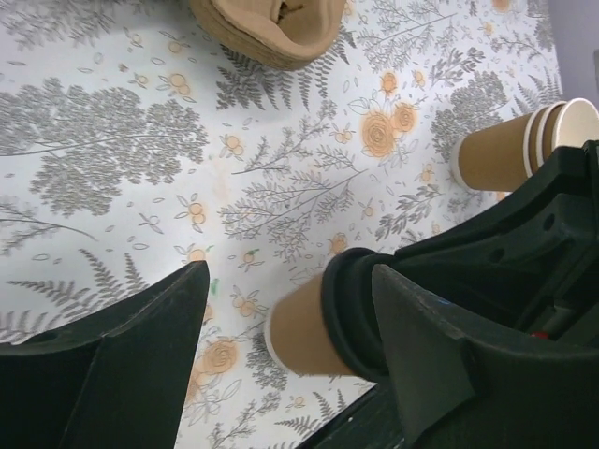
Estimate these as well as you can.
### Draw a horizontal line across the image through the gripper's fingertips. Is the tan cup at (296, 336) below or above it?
below

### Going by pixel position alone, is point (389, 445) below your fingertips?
yes

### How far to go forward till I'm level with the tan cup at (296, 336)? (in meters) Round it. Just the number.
0.02

